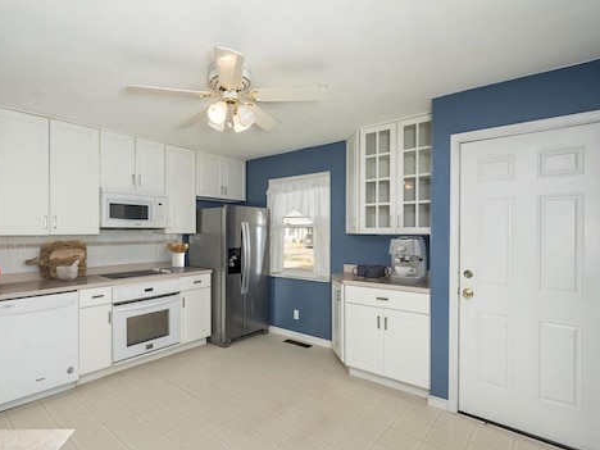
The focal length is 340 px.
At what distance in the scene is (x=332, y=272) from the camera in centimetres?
419

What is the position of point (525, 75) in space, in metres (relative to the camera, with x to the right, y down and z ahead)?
(1.49, -1.00, 2.56)

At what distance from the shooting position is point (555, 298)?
245 cm

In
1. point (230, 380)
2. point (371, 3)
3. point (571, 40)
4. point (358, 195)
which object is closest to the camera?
point (371, 3)

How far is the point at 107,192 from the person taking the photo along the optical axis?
3335mm

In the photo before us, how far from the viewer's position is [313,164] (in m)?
4.38

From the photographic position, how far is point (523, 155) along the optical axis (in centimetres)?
258

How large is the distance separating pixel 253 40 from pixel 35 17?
1106 millimetres

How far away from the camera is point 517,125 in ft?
8.50

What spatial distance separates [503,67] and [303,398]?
281 cm

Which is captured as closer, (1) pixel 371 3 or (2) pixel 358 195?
(1) pixel 371 3

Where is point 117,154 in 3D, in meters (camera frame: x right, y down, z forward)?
(-1.96, -0.75, 3.46)

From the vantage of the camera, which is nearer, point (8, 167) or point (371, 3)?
point (371, 3)

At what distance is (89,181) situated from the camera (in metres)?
3.21

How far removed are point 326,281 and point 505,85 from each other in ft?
8.47

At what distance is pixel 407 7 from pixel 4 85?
8.86 feet

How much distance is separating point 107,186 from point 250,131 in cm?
161

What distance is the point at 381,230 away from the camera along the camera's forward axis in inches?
136

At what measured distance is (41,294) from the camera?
2.53 m

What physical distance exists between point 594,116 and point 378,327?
6.80 ft

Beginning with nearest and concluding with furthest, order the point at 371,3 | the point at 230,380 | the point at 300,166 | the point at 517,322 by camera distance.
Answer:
the point at 371,3
the point at 517,322
the point at 230,380
the point at 300,166

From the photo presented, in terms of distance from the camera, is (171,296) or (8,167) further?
(171,296)

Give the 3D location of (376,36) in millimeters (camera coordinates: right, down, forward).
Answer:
(399, -1026, 1985)
